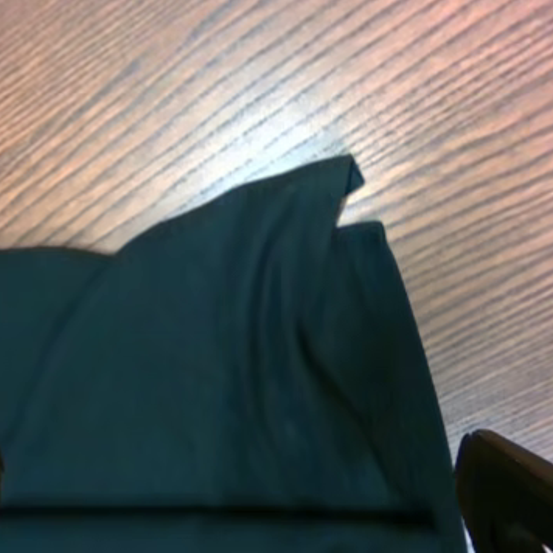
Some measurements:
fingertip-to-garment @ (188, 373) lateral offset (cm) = left 2.2
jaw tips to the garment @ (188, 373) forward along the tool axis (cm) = 15.6
